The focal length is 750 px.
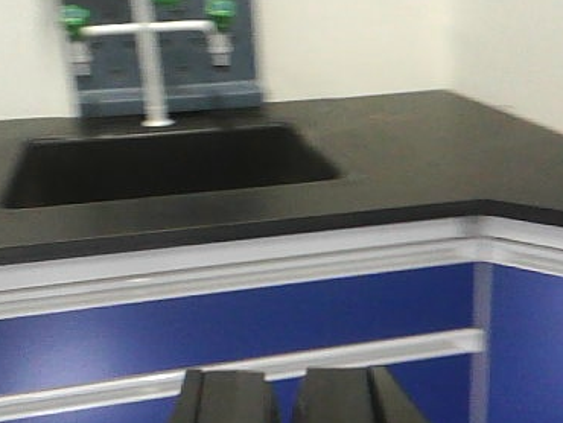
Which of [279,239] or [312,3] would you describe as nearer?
[279,239]

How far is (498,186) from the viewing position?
40.62 inches

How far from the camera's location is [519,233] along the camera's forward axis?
3.245ft

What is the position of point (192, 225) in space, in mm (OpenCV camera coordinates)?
(-109, 19, 927)

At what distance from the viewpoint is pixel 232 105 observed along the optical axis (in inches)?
61.50

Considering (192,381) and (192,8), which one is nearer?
(192,381)

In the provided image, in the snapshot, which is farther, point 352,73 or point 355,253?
point 352,73

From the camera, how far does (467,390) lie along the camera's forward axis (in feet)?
3.574

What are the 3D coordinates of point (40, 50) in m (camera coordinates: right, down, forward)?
(-0.492, -0.328, 1.554)

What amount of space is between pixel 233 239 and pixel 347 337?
22.4 centimetres

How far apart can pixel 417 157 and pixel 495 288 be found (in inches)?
10.27

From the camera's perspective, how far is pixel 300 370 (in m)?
1.004

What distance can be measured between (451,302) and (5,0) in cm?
106.3

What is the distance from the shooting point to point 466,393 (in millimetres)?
1091

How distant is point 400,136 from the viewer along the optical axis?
4.327ft

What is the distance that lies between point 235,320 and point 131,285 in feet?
0.470

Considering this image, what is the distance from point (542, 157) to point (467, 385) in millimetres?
365

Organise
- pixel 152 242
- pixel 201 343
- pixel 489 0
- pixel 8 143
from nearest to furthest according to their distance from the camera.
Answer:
pixel 152 242
pixel 201 343
pixel 8 143
pixel 489 0

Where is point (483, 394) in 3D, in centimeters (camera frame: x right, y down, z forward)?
(29.2, 26.6, 108.5)

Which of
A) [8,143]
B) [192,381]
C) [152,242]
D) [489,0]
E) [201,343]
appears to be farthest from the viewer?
[489,0]

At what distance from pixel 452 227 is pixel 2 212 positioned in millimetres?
601

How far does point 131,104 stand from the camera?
154.7 centimetres

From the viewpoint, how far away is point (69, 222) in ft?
3.143
